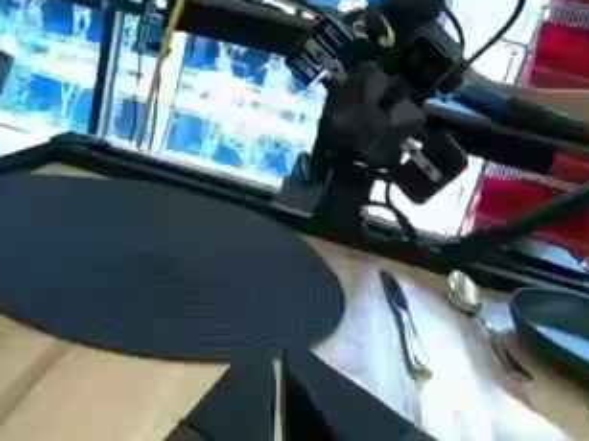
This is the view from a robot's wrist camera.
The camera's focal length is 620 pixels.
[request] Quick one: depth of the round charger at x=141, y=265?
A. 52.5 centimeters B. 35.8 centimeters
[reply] A. 52.5 centimeters
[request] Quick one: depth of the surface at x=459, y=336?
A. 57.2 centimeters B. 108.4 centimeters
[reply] A. 57.2 centimeters
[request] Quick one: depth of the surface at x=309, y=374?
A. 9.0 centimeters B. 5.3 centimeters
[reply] A. 9.0 centimeters
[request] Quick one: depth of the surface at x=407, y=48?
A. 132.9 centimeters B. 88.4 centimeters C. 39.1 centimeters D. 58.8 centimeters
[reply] D. 58.8 centimeters
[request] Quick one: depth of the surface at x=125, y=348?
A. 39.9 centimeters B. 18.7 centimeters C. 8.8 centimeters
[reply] A. 39.9 centimeters
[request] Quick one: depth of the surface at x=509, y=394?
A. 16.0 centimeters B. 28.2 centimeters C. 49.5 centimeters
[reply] C. 49.5 centimeters
